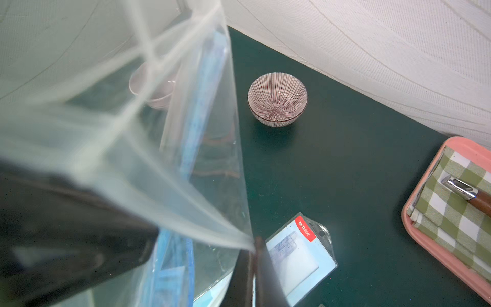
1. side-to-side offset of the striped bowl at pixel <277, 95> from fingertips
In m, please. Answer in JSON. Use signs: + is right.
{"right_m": 0.052}
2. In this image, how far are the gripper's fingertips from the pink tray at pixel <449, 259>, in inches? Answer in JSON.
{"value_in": 13.5}
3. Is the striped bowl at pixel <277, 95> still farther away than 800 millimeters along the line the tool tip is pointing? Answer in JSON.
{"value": false}
